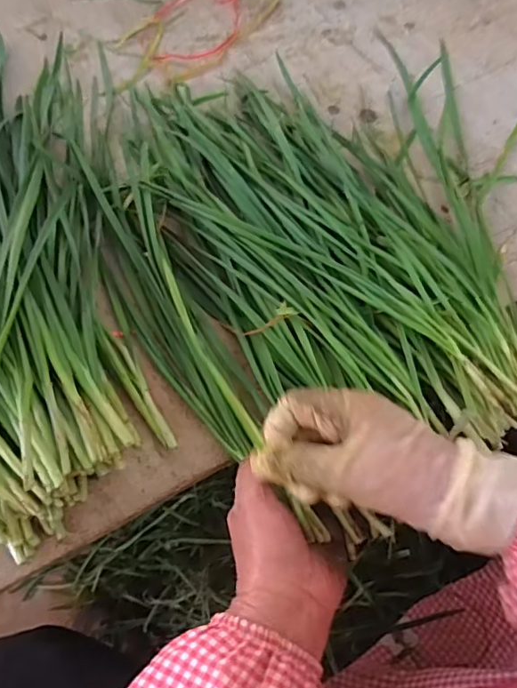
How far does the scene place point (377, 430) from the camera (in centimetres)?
29.4

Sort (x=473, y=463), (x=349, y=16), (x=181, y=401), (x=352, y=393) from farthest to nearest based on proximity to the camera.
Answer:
1. (x=349, y=16)
2. (x=181, y=401)
3. (x=352, y=393)
4. (x=473, y=463)

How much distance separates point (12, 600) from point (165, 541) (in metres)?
0.216

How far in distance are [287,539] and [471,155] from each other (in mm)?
382

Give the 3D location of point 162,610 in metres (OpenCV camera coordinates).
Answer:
(-0.110, 0.305, 0.619)

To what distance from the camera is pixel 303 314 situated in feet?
1.308

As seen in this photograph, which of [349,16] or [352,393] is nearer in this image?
[352,393]

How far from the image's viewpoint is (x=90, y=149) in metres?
0.497

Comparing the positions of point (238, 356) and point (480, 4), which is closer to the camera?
point (238, 356)

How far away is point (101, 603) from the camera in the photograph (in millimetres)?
672

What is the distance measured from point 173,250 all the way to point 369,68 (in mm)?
284

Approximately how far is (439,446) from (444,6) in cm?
50.9

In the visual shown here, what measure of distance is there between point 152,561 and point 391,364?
430 millimetres

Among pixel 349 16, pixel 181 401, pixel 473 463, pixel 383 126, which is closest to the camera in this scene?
pixel 473 463

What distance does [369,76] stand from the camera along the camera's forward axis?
21.67 inches

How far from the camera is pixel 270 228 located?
0.438m

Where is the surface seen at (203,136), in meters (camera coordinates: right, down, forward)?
(-0.048, -0.181, 0.492)

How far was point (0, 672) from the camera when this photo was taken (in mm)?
296

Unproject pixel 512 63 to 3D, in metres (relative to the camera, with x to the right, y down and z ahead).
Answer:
(0.247, -0.273, 0.560)

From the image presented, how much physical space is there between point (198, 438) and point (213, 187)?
8.32 inches

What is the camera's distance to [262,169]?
18.28 inches

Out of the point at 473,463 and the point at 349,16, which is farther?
the point at 349,16

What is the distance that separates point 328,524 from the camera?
1.166 ft
